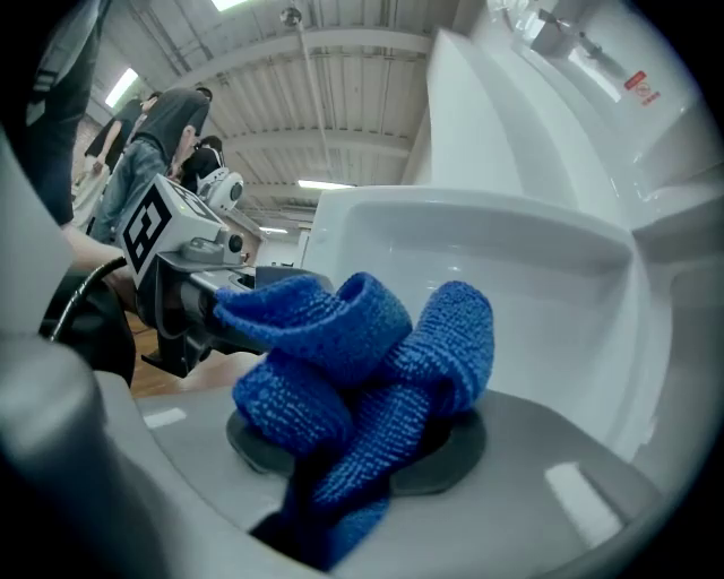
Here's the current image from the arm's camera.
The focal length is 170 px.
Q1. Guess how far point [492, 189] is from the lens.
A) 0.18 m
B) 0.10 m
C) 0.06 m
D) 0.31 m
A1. D)

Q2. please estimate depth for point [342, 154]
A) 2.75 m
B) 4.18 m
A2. A)

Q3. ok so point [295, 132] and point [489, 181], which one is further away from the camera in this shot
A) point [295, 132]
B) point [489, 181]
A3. A)

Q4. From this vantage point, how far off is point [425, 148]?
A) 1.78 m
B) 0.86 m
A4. A)

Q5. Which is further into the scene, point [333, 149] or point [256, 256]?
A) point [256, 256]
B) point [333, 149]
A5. A)

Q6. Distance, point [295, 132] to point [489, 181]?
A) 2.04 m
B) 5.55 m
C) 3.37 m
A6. C)

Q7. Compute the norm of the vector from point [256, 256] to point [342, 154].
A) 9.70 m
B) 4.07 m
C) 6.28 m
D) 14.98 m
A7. B)

